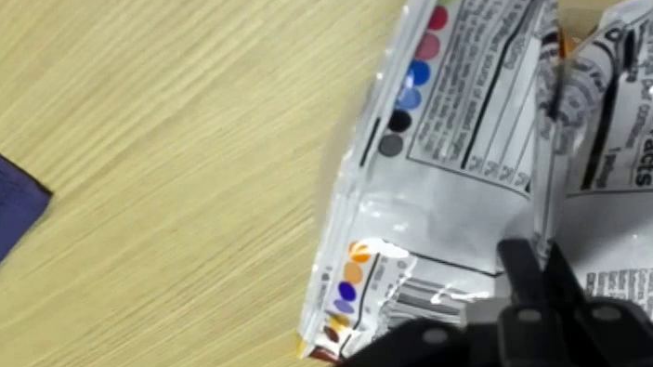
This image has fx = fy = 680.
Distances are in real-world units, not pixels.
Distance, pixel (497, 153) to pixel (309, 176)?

Approximately 23 centimeters.

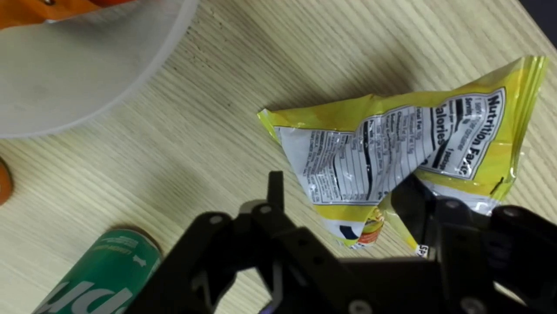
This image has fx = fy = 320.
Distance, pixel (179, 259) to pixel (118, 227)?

Approximately 19 centimeters.

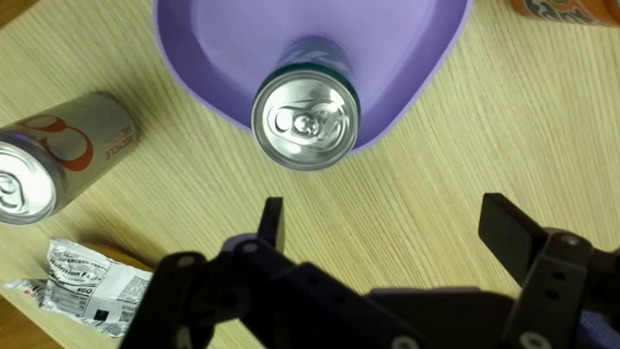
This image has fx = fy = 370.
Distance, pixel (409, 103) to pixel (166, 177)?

Approximately 21 centimeters.

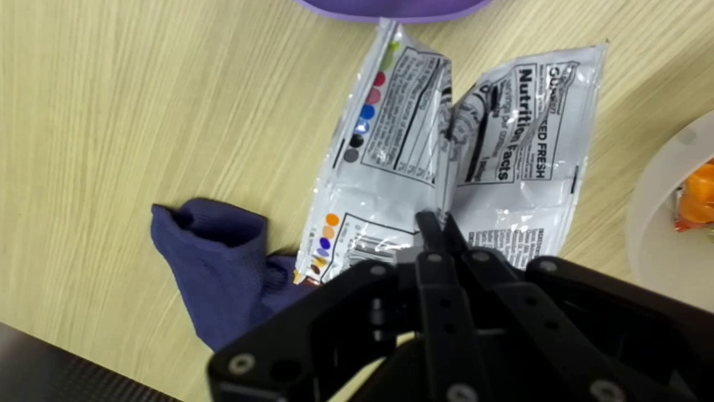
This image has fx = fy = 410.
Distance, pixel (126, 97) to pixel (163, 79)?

Approximately 5 centimeters.

